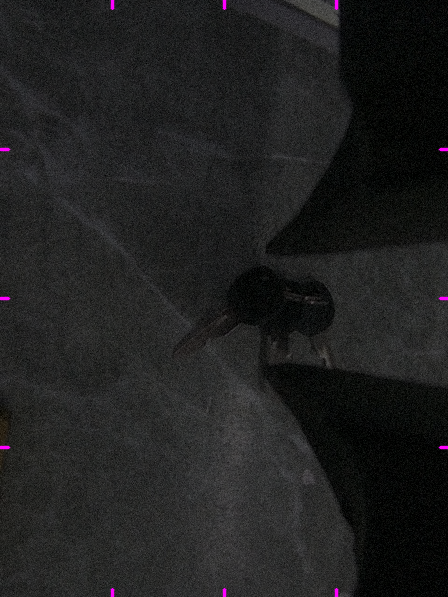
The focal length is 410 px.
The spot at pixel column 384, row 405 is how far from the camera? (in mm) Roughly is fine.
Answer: around 94 mm
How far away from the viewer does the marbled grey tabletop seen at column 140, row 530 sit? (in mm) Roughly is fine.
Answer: around 172 mm
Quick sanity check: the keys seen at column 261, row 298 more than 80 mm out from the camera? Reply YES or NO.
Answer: YES
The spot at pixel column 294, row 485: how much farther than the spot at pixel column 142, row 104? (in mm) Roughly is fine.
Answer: around 42 mm
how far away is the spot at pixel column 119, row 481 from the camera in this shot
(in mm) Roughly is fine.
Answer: around 166 mm
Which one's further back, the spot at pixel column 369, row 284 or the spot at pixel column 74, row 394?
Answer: the spot at pixel column 369, row 284
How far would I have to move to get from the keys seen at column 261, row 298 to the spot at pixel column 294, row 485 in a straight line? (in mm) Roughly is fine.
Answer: around 96 mm
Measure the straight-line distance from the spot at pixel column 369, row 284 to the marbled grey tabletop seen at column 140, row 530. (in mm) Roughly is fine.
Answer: around 152 mm
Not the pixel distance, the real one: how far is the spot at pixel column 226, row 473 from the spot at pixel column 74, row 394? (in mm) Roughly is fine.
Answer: around 77 mm
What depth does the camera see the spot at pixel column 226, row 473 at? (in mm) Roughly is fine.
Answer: around 182 mm
